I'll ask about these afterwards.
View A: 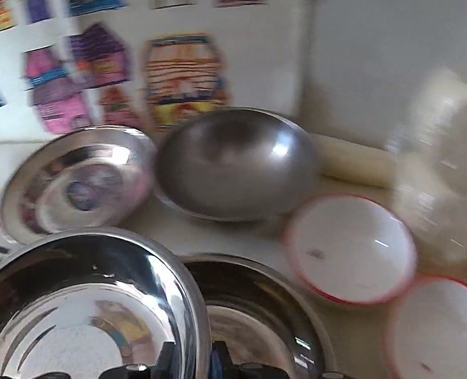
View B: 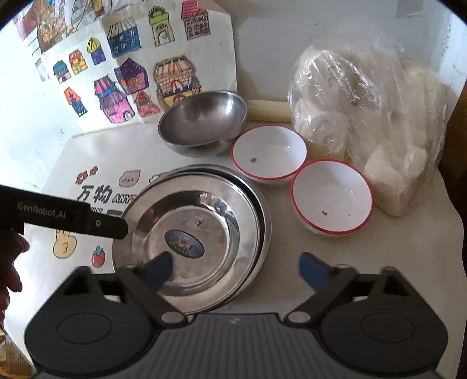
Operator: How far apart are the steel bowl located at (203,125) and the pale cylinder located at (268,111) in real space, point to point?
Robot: 10.1 cm
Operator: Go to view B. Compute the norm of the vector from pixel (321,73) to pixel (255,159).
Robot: 13.7 cm
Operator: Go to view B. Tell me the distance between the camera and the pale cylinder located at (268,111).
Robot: 30.2 cm
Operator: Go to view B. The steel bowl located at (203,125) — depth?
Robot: 29.2 cm
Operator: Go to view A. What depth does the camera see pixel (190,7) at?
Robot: 26.8 cm
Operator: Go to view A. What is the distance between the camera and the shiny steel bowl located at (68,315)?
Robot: 17.0 cm
